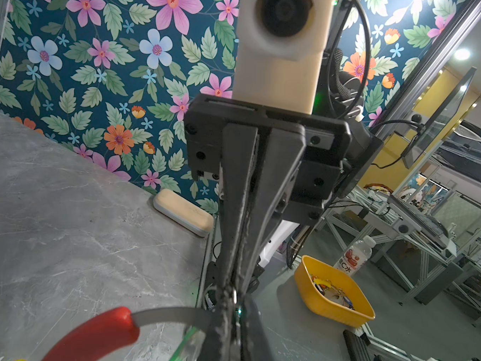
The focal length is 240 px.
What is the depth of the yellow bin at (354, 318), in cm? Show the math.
Actual size: about 25.7 cm
Opposite edges: (294, 276), (374, 313)
Size in pixels = sqrt((374 - 294)^2 + (313 - 276)^2) = 88 px
Distance from the camera = focal length * actual size / size in pixels = 240 * 25.7 / 88 = 70.1 cm
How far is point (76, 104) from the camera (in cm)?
67.9
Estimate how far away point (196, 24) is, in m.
0.60
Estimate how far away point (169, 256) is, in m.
0.55
